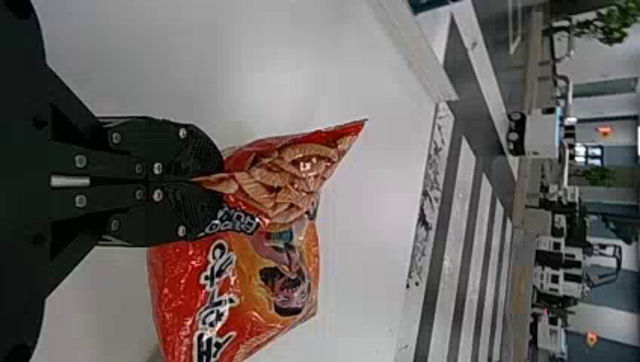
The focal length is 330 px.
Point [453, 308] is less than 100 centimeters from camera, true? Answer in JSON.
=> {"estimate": false}
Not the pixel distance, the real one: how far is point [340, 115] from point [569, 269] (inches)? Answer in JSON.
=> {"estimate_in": 387.4}
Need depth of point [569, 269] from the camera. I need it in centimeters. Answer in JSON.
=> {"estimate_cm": 792.5}
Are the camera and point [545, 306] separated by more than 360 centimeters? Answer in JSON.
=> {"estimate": true}
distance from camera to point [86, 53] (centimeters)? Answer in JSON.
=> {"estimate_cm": 21.0}
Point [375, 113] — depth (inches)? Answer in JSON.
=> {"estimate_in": 19.3}
